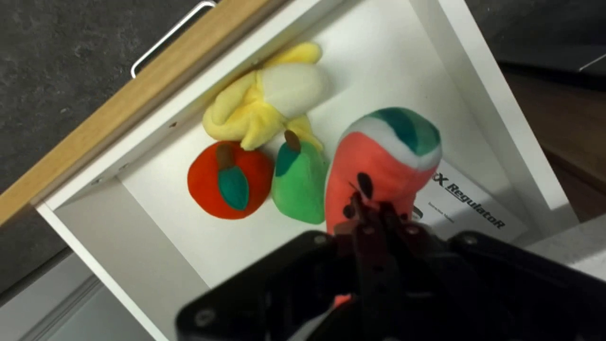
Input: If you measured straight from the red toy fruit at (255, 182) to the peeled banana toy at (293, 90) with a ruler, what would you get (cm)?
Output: 9.6
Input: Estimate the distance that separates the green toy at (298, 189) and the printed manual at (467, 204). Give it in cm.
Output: 17.6
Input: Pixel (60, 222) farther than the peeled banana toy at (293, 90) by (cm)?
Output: 5.4
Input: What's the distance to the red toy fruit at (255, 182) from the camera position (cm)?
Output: 33.2
